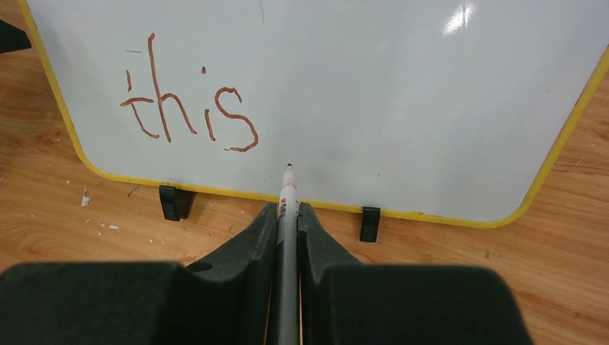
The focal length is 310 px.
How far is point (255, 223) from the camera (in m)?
0.115
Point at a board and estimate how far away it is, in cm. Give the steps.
Position in the image: (413, 100)
Edges: (62, 113), (579, 113)
Span in the image = 579 - 62 = 517 px
Real span ≈ 34.6 cm
Depth = focal length × real span / span in the image = 310 × 34.6 / 517 = 20.7 cm
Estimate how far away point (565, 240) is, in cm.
24.8
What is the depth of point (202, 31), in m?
0.185
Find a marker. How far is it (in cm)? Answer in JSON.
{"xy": [288, 215], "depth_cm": 13.2}
